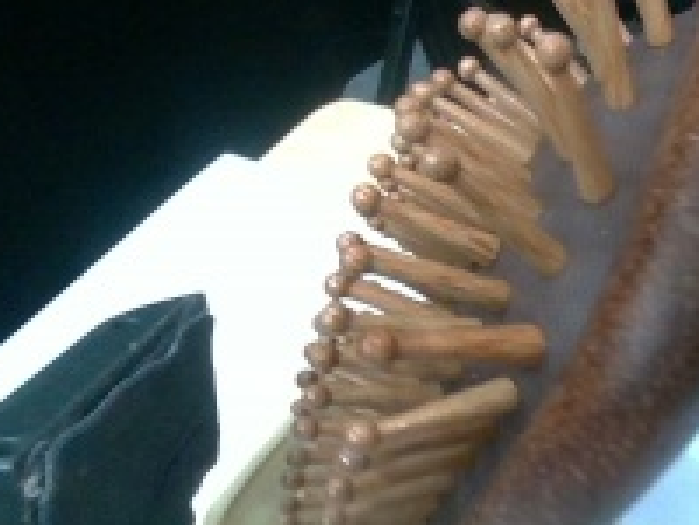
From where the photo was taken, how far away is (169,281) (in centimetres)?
44.9

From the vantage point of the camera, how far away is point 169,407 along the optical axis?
0.268 feet

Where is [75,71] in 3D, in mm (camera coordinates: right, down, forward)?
(-377, -266, 1143)

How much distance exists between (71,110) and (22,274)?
0.247m

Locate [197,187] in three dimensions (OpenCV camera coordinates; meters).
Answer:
(-0.095, -0.048, 0.510)

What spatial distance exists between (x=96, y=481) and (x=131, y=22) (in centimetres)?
119.6

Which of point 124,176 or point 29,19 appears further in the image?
point 124,176

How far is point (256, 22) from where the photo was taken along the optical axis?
4.265 feet

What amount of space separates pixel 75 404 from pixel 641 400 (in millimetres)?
54

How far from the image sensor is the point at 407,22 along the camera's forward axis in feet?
4.629

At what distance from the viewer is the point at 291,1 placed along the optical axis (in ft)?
4.362

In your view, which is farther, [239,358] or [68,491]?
[239,358]

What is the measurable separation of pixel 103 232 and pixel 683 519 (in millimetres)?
1116

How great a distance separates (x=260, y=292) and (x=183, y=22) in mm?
917

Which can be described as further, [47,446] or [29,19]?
[29,19]

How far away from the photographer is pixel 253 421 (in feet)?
1.145

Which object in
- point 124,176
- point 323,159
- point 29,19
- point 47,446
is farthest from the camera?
point 124,176

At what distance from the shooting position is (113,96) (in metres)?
1.184

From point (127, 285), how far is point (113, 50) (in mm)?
800

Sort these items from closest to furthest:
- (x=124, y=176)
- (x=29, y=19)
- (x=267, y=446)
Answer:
(x=267, y=446), (x=29, y=19), (x=124, y=176)

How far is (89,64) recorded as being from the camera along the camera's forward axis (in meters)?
1.151

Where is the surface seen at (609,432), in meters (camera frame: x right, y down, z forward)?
(0.027, 0.018, 0.076)

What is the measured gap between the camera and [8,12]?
3.502 ft
